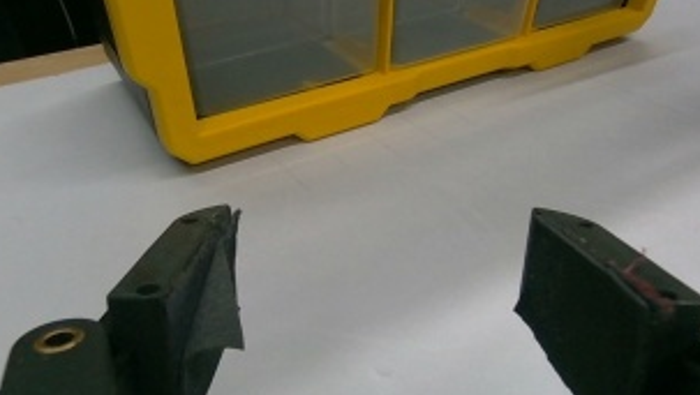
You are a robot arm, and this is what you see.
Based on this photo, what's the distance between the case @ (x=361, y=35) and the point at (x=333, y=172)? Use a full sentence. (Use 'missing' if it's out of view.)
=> As the crow flies, the case @ (x=361, y=35) to the point at (x=333, y=172) is 82 mm.
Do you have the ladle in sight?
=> No.
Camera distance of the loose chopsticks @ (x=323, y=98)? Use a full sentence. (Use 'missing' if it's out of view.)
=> missing
